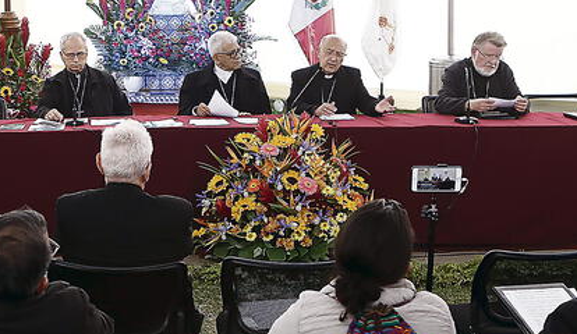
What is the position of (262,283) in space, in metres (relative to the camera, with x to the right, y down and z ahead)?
(-0.08, 0.34, 2.98)

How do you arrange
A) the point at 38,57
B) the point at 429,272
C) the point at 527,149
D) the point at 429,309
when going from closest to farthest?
the point at 429,309
the point at 429,272
the point at 527,149
the point at 38,57

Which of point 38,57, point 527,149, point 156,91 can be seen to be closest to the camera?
point 527,149

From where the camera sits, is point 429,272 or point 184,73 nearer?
point 429,272

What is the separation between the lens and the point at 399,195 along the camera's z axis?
517cm

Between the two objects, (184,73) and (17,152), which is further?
(184,73)

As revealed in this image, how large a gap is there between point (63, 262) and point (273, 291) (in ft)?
2.04

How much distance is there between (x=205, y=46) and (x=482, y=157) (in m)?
3.30

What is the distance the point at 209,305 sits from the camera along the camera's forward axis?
4495 mm

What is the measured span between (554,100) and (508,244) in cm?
475

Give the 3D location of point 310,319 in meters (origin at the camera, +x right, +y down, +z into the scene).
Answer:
(0.05, 0.34, 2.29)

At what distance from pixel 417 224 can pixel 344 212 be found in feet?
3.08

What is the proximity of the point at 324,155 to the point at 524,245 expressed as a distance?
1264 millimetres

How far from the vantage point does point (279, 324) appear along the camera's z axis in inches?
92.2

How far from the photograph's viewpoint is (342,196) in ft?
14.3

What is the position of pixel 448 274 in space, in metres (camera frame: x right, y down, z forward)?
(0.76, 0.52, 4.87)

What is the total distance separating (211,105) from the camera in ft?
17.9

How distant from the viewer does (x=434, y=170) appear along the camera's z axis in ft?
14.9

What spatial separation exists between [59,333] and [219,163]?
273cm

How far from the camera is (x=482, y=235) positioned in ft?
17.3

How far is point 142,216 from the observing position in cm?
329

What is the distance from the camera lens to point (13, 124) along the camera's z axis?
5159 millimetres

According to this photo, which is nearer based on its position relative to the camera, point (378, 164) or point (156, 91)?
point (378, 164)
